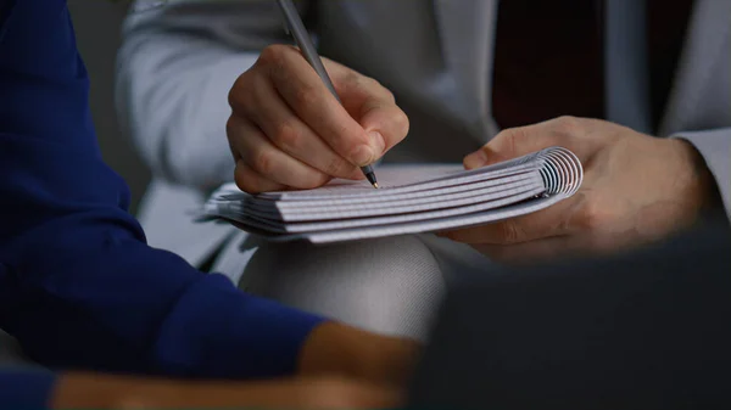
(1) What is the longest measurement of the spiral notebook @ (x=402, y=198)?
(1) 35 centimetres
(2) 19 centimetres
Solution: 2
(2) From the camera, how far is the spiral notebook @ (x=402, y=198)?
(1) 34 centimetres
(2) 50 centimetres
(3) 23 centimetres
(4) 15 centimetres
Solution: 2
